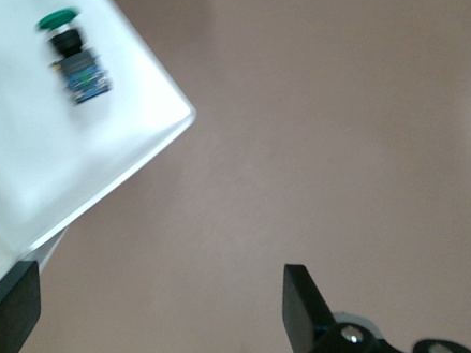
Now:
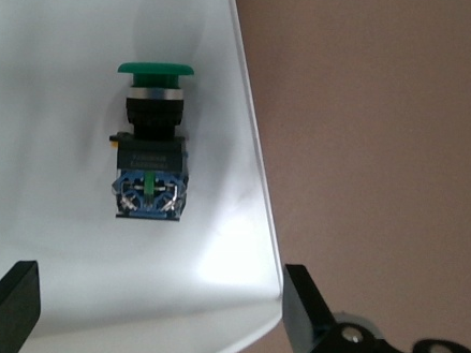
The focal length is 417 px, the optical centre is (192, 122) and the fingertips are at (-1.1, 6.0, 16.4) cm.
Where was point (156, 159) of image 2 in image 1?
[79, 63]
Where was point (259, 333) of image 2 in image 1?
[176, 132]
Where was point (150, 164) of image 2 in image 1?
[78, 67]
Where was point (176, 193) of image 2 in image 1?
[103, 75]
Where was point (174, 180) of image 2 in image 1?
[97, 69]
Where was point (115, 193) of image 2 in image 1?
[70, 92]
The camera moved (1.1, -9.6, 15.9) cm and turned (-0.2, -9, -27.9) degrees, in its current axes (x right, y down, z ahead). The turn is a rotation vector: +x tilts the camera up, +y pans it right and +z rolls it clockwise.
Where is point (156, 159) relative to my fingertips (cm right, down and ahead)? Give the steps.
Match in image 1: (79, 63)
Lens distortion: small
Without the rotation = (79, 63) rotated by (0.2, 9, 27.9) degrees = (184, 33)
Disparity in y = 33 - 159 = -126 px
Pixels from centre = 33 - 122 = -89 px
Depth = (focal length * move down - pixels from centre * move ahead) / disparity = (417 * (-9.6) - (-89) * 15.9) / (-126) = (-4003.2 - (-1415.1)) / (-126) = -2588.1 / (-126) = 20.5 cm
Right of the camera = (x - centre x) * depth / focal length = (156 - 192) * 20.5 / 417 = -1.8 cm
Down from the camera = (y - centre y) * depth / focal length = (159 - 122) * 20.5 / 417 = 1.8 cm
From the fingertips = (right, down, depth) - fingertips = (-1.8, 1.8, 20.5) - (-1.1, 6.0, 16.4) = (-0.7, -4.2, 4.1) cm
Would the fingertips close on that exact spot? no
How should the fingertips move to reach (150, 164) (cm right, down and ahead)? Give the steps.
Match in image 1: (78, 67)
Lens distortion: small
Without the rotation = (78, 67) rotated by (0.2, 9, 27.9) degrees = (181, 36)
Disparity in y = 36 - 164 = -128 px
Pixels from centre = 36 - 122 = -86 px
Depth = (focal length * move down - pixels from centre * move ahead) / disparity = (417 * (-9.6) - (-86) * 15.9) / (-128) = (-4003.2 - (-1367.4)) / (-128) = -2635.8 / (-128) = 20.6 cm
Right of the camera = (x - centre x) * depth / focal length = (150 - 192) * 20.6 / 417 = -2.1 cm
Down from the camera = (y - centre y) * depth / focal length = (164 - 122) * 20.6 / 417 = 2.1 cm
From the fingertips = (right, down, depth) - fingertips = (-2.1, 2.1, 20.6) - (-1.1, 6.0, 16.4) = (-1.0, -3.9, 4.2) cm
Would the fingertips close on that exact spot? no
